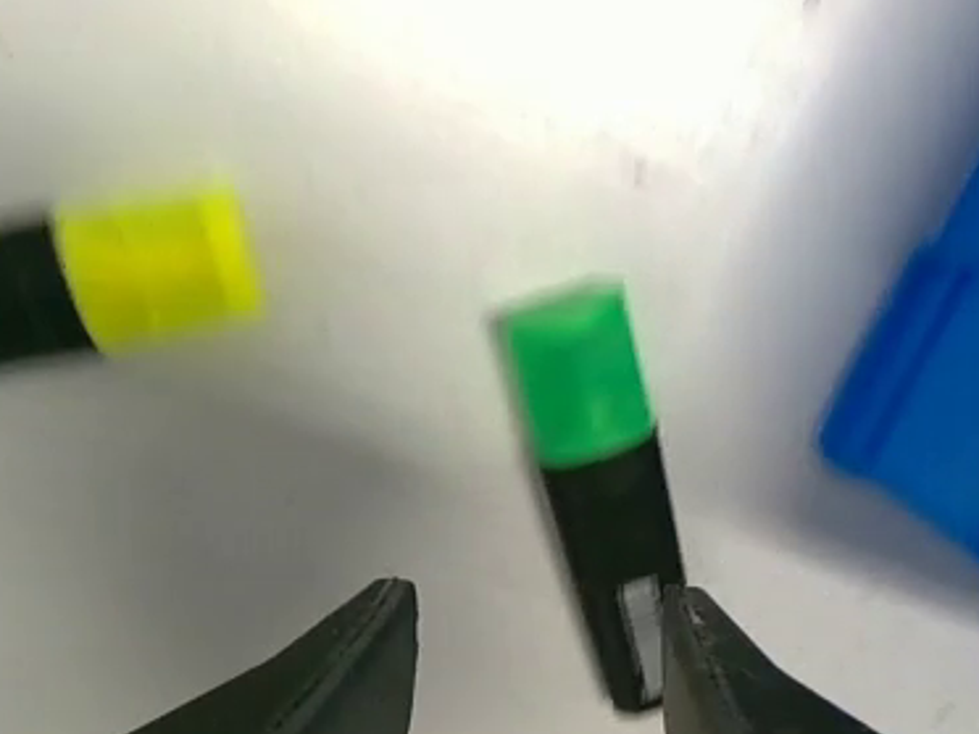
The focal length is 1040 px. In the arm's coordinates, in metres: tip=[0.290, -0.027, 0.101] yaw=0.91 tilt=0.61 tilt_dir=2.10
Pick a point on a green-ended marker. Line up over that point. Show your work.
Green-ended marker: at (572, 348)
Spot straight below the gripper: (451, 443)
Error right in the image ≈ 0.024 m
Error up in the image ≈ 0.023 m
Image right, in the arm's axes = (cos(yaw), sin(yaw)) = (cos(0.91), sin(0.91)) = (0.614, 0.790)
Image up, in the arm's axes = (-sin(yaw), cos(yaw)) = (-0.790, 0.614)
Move = error right · image right + error up · image up = 0.024 · (0.614, 0.790) + 0.023 · (-0.790, 0.614) = (-0.003, 0.033) m
New position = tip + move = (0.290, -0.027) + (-0.003, 0.033) = (0.287, 0.006) m
Distance to move = √((-0.003)² + 0.033²) = 0.033 m
Lined up before the move (within 0.02 m)? 0.033 ≥ 0.02, so no
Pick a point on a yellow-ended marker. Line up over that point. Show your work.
Yellow-ended marker: at (109, 280)
Spot straight below the gripper: (451, 443)
Error right in the image ≈ -0.064 m
Error up in the image ≈ 0.040 m
Image right, in the arm's axes = (cos(yaw), sin(yaw)) = (cos(0.91), sin(0.91)) = (0.614, 0.790)
Image up, in the arm's axes = (-sin(yaw), cos(yaw)) = (-0.790, 0.614)
Move = error right · image right + error up · image up = -0.064 · (0.614, 0.790) + 0.040 · (-0.790, 0.614) = (-0.071, -0.026) m
New position = tip + move = (0.290, -0.027) + (-0.071, -0.026) = (0.219, -0.053) m
Distance to move = √((-0.071)² + (-0.026)²) = 0.076 m
Lined up before the move (within 0.02 m)? 0.076 ≥ 0.02, so no
